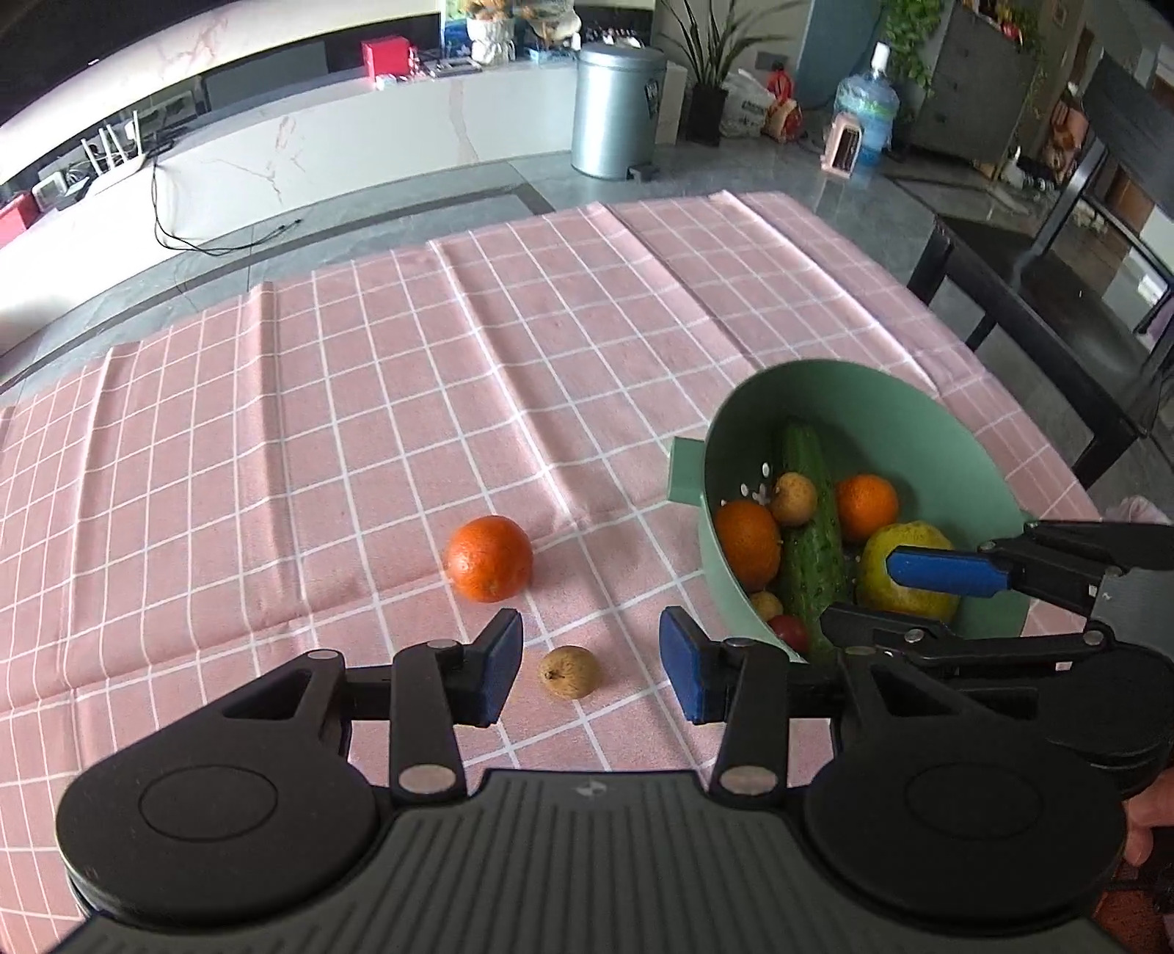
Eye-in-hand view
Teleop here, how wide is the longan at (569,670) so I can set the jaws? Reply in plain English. I'd estimate 1.1 in.
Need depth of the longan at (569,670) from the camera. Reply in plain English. 9.4 in or so.
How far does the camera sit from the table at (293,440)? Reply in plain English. Looks like 12.8 in.
